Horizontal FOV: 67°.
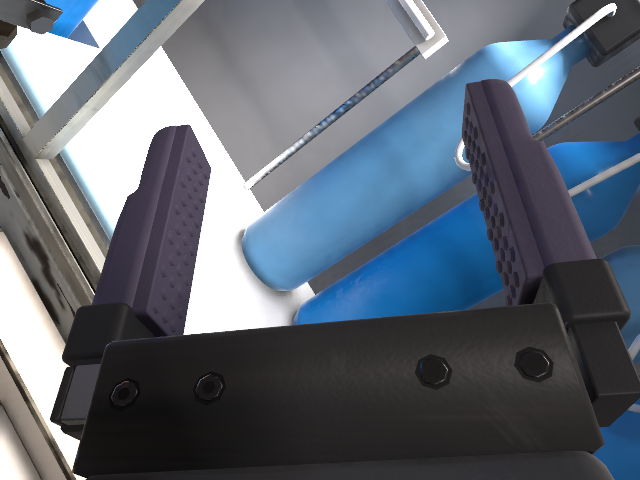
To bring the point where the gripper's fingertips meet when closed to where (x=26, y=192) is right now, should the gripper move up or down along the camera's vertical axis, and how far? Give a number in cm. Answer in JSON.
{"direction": "up", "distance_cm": 3.7}

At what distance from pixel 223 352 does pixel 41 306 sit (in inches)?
27.95

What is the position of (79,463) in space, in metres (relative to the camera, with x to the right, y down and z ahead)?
(-0.033, 0.030, 0.066)

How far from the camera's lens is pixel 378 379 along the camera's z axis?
0.066 m

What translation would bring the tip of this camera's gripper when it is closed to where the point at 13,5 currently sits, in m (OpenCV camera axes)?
(-0.121, -0.062, 0.061)

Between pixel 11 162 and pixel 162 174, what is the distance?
0.691 m

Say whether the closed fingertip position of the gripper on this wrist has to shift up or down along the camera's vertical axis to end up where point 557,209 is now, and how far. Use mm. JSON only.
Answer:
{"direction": "down", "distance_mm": 24}

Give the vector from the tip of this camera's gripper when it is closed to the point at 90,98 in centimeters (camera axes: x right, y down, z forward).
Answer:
(-29.7, -15.3, 49.8)

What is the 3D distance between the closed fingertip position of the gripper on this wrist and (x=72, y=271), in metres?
0.633

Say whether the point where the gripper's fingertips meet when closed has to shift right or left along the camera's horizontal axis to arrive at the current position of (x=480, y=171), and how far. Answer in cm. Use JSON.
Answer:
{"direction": "right", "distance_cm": 3.3}

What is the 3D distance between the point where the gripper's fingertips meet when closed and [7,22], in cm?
15.4

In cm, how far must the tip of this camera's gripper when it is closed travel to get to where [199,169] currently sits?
3.5

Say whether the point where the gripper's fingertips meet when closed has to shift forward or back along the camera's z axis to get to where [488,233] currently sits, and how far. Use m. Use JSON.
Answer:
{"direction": "back", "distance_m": 0.021}

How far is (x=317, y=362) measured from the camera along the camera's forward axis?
69mm

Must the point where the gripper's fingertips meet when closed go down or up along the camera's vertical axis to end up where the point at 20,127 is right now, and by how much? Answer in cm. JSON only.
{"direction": "up", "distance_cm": 13.0}

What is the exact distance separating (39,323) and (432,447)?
72.0 centimetres

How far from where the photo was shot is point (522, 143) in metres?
0.100

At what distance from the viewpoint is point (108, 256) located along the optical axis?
102 millimetres

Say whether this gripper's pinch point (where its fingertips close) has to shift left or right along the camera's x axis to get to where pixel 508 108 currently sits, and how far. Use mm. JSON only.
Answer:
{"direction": "right", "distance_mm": 40}

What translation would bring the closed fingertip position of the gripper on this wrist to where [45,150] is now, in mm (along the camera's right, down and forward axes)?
(-381, -94, 543)
